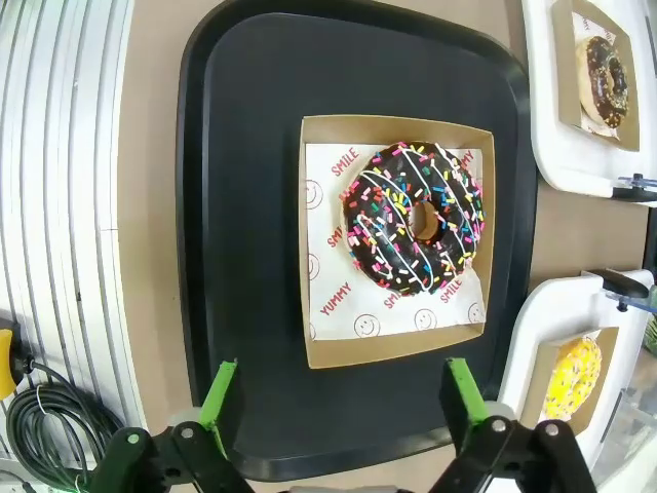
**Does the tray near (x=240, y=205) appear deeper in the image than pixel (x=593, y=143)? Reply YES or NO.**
NO

